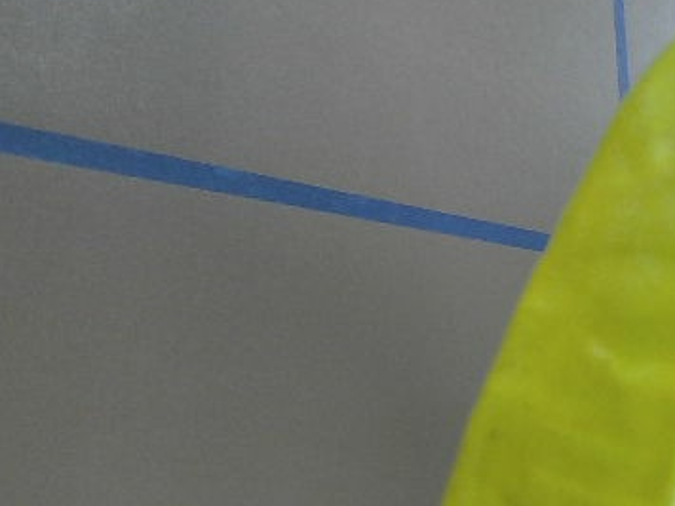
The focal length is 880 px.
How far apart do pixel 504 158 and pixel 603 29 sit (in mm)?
137

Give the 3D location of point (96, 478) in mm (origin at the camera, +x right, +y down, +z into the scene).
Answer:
(-77, 72, 299)

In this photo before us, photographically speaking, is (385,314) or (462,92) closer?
(385,314)

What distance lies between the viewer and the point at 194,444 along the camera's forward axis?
32.0cm

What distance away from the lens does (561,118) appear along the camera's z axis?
0.478 metres

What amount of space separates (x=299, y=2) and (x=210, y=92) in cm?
6.4

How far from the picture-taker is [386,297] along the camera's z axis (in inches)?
15.08

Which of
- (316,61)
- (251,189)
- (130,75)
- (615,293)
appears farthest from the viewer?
(316,61)

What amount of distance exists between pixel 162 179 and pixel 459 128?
161mm

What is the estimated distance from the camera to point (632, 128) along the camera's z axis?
15.5 cm

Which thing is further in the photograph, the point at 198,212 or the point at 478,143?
the point at 478,143

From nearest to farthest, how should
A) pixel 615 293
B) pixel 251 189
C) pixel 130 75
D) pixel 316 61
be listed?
pixel 615 293 < pixel 130 75 < pixel 251 189 < pixel 316 61

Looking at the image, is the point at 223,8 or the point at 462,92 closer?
the point at 223,8

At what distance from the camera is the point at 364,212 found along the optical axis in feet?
1.252

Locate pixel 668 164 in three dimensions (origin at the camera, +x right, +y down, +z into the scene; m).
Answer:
(0.056, -0.015, 0.144)

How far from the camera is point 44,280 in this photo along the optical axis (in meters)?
0.297

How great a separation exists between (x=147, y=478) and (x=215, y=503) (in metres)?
0.028

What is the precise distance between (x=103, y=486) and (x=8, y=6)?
0.525ft

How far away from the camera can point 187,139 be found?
1.099 feet

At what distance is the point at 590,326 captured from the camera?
0.474 feet

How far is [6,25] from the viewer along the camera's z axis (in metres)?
0.301

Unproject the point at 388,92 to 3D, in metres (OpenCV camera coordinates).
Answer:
(0.023, -0.073, 0.400)

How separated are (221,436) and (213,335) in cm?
3.6
